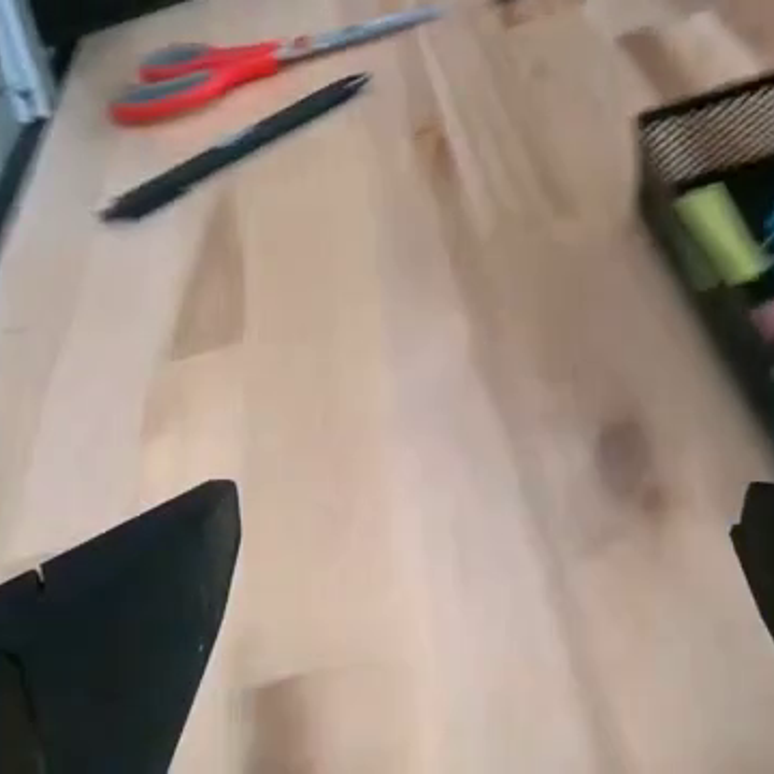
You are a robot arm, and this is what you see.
> If the gripper's fingertips can go 0.91 m, is the red scissors @ <192, 74> too far away to reach in a straight line? Yes or no?
No.
> To drag the red scissors @ <192, 74> across to the black pen @ <160, 192>, does it go up or down in the image?
Down.
> Should the gripper move right or left so that it ends up farther from the black pen @ <160, 192>?
Right.
